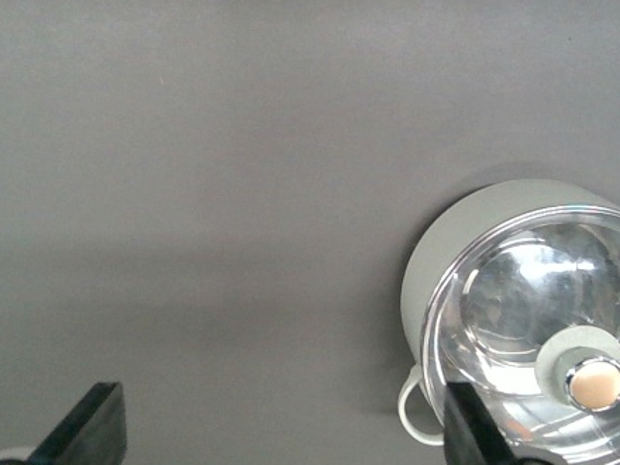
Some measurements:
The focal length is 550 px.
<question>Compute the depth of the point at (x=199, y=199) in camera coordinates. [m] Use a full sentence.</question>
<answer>In camera coordinates, the point at (x=199, y=199) has a depth of 0.567 m.</answer>
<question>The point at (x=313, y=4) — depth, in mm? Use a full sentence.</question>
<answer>The point at (x=313, y=4) is at a depth of 518 mm.</answer>
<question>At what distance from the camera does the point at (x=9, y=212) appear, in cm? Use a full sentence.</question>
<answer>Along the camera's viewing axis, the point at (x=9, y=212) is 57.6 cm out.</answer>
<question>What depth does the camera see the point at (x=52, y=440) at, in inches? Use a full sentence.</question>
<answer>The point at (x=52, y=440) has a depth from the camera of 4.8 in.</answer>
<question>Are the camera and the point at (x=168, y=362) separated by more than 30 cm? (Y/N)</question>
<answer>Y</answer>
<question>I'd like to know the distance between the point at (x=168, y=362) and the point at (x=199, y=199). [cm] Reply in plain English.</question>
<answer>Straight-line distance, the point at (x=168, y=362) to the point at (x=199, y=199): 19.0 cm.</answer>
